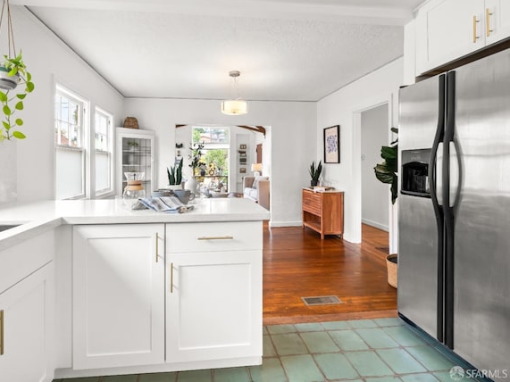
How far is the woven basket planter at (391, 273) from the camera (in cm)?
289.8
